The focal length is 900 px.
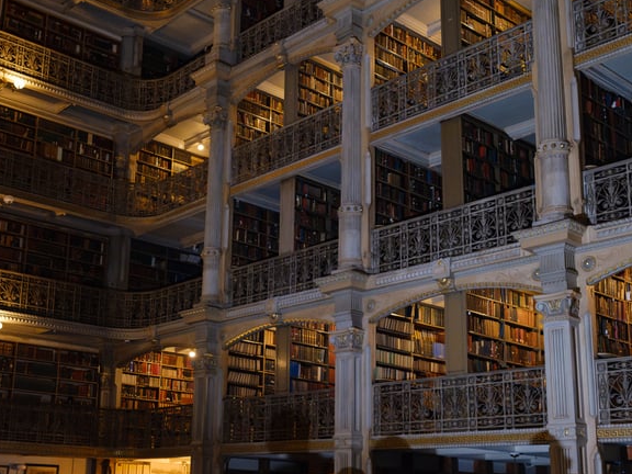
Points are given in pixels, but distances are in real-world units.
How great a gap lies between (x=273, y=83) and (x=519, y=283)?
7.37 meters

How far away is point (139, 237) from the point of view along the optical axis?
1794cm

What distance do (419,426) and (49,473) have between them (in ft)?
24.7

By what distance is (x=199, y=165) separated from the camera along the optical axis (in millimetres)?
16372

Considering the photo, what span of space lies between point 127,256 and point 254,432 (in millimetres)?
5545

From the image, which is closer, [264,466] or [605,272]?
[605,272]

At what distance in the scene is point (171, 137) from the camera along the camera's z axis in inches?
725

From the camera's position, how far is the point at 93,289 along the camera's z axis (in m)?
16.6

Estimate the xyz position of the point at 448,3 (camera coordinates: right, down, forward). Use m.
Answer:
(1.83, -3.22, 12.55)

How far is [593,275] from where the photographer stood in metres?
9.92

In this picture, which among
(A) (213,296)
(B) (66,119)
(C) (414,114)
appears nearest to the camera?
(C) (414,114)

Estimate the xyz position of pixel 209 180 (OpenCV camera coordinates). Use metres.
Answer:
(-1.85, -0.98, 15.60)

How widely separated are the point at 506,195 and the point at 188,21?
966cm

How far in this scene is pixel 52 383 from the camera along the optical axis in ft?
53.3

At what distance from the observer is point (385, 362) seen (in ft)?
41.5

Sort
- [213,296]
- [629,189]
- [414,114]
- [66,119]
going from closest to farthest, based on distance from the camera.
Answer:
1. [629,189]
2. [414,114]
3. [213,296]
4. [66,119]

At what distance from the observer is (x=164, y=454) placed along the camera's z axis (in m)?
15.1

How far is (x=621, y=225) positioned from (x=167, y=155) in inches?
436

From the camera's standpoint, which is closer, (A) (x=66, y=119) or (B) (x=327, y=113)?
(B) (x=327, y=113)

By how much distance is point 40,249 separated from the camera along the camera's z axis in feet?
54.7

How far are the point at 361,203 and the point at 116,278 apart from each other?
6655 mm

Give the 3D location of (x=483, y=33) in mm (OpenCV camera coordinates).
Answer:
(2364, -2878, 12848)
